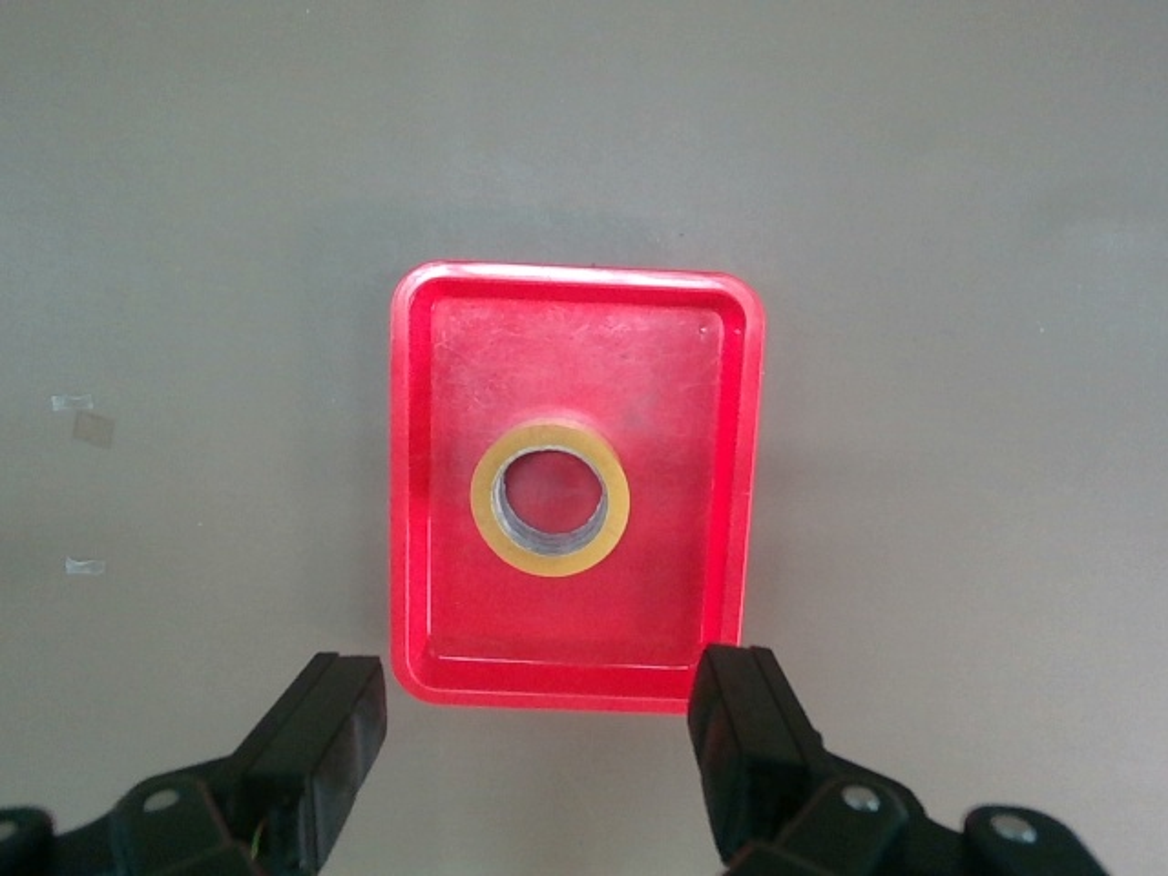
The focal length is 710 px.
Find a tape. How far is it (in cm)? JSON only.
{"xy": [553, 555], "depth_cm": 51.0}
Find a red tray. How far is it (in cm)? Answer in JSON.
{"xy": [573, 406], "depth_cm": 53.9}
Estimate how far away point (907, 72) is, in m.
0.50
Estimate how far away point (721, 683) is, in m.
0.14
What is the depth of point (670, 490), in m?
0.55
